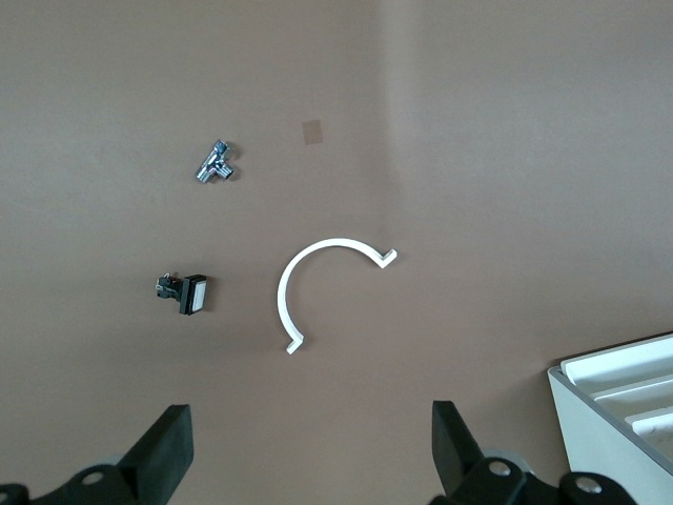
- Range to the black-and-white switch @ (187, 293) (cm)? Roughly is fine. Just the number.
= 53
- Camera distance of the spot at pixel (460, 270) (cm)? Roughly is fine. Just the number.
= 55
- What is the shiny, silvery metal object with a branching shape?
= A metal T-shaped pipe fitting
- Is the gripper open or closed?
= Open
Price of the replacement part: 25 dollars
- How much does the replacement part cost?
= The replacement part costs 25 dollars.
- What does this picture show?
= A robot gripper's two dark fingers are above a plain brownish-grey surface holding a shiny metal fitting, a small black-and-white device and a white curved piece, with part of a white container at the right.
